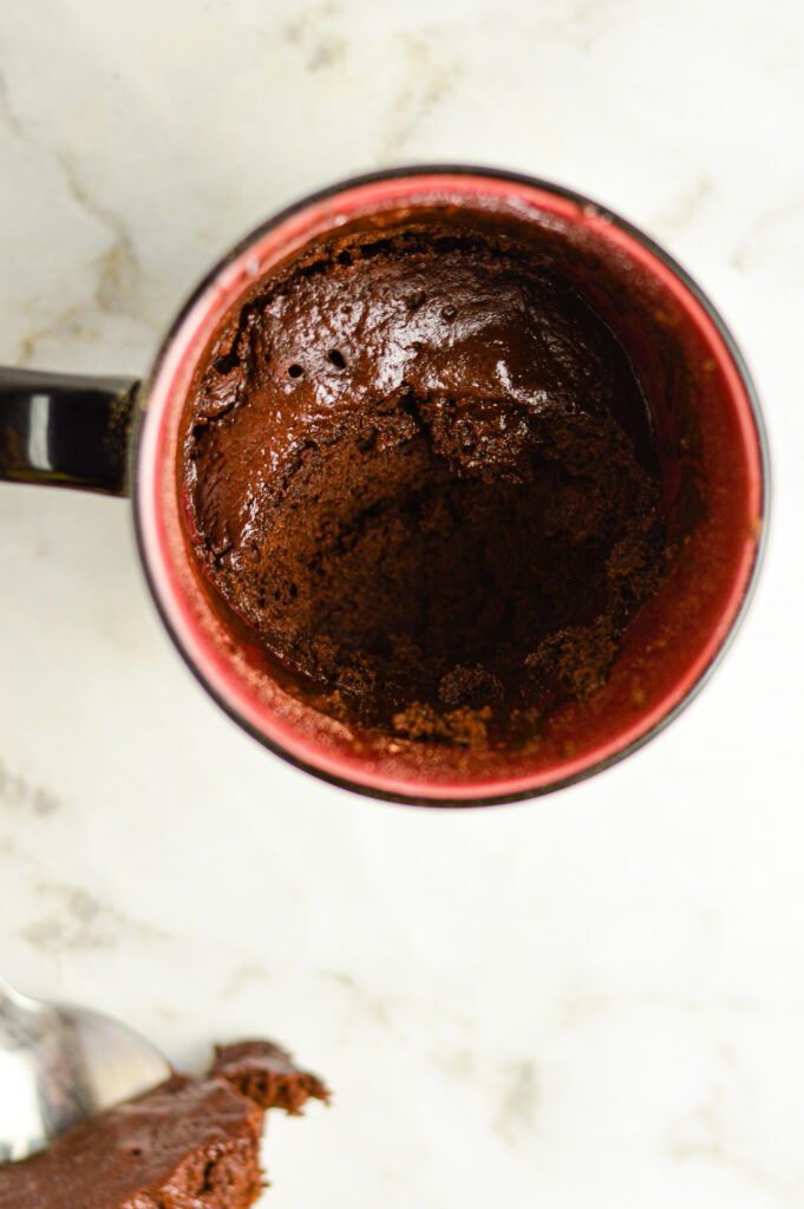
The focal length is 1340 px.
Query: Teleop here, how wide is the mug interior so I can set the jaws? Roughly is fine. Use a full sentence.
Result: For the mug interior, the width is 8 cm.
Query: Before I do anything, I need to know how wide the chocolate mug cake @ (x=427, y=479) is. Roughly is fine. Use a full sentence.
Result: The estimated width of the chocolate mug cake @ (x=427, y=479) is 7 cm.
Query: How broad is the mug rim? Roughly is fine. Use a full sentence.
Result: The mug rim is approximately 8 cm in width.
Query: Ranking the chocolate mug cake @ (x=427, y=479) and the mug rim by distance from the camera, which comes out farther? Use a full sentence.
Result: Between the chocolate mug cake @ (x=427, y=479) and the mug rim, the greater distance from the camera belongs to the chocolate mug cake.
